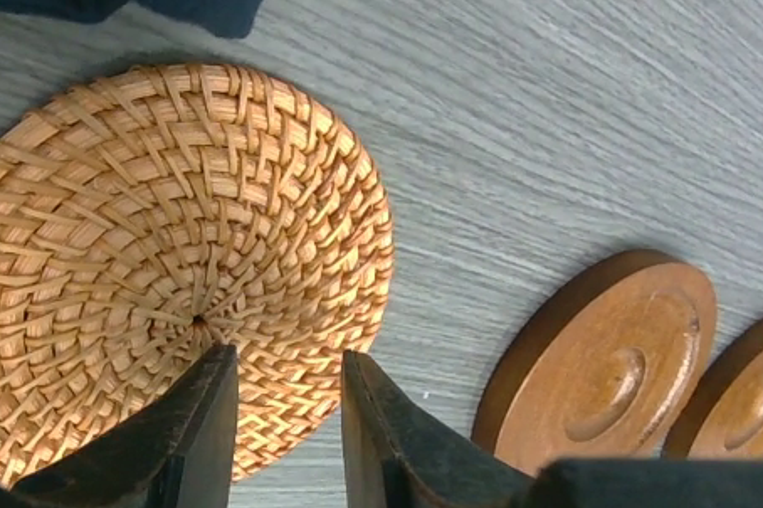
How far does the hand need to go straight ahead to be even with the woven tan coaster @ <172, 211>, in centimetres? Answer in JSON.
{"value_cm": 1.1}

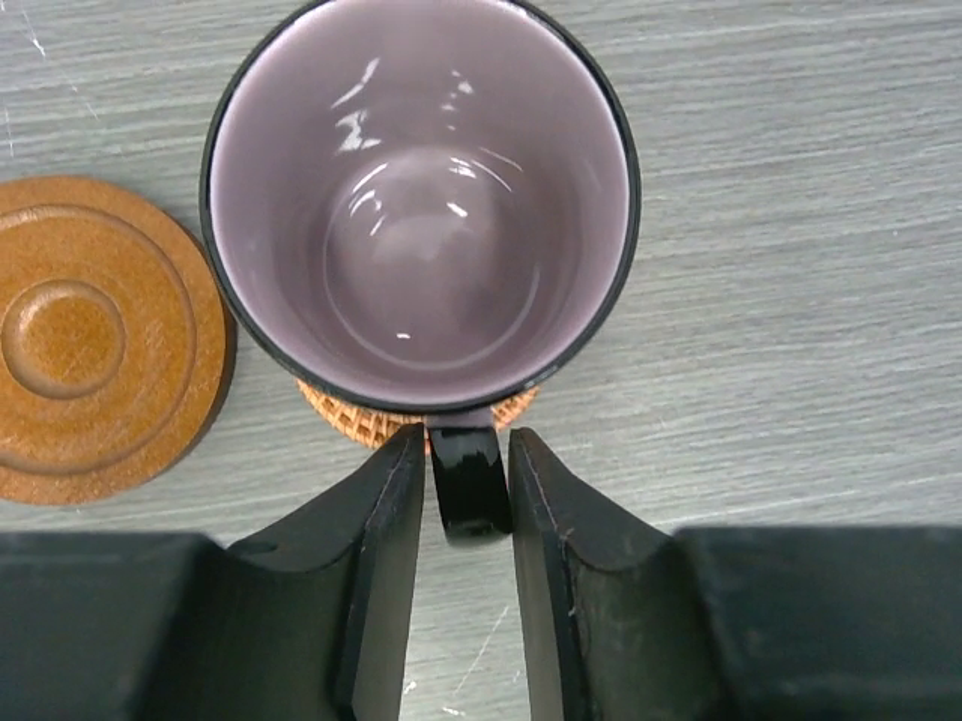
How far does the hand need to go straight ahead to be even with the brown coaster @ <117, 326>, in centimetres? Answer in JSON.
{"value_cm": 5.6}

